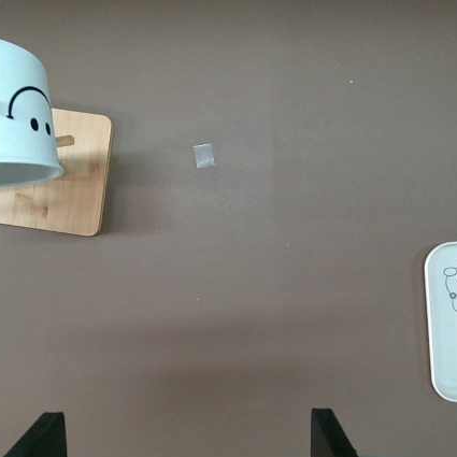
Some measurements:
The Euclidean distance from the gripper fingertips to the small pale scrap seen at (204,156) is 17 inches.
